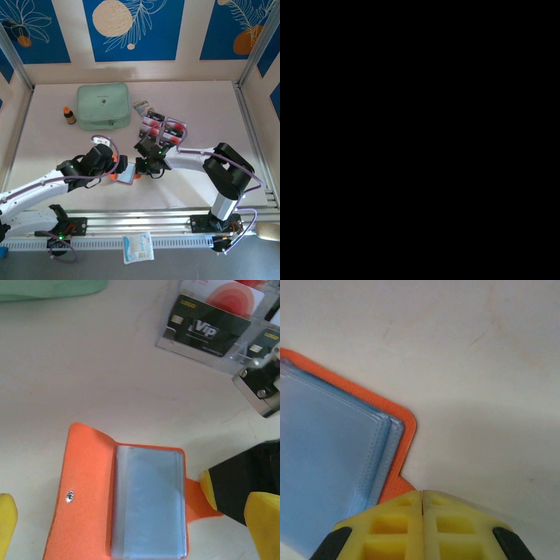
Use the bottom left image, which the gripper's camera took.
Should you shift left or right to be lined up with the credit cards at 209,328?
Right.
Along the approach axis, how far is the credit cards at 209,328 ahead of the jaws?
207 millimetres.
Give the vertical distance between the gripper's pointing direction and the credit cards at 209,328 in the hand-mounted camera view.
54 millimetres up.
